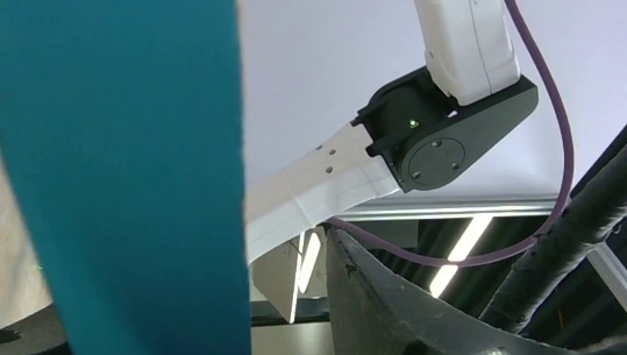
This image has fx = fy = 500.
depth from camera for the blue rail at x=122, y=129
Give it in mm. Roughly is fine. 48 mm
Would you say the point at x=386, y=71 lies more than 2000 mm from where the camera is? no
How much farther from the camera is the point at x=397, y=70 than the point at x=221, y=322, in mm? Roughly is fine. 742 mm
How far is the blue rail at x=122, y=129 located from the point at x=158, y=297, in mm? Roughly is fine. 22 mm
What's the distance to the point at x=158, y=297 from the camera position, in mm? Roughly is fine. 58 mm
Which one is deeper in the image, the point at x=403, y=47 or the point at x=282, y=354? the point at x=282, y=354
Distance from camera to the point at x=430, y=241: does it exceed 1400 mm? yes
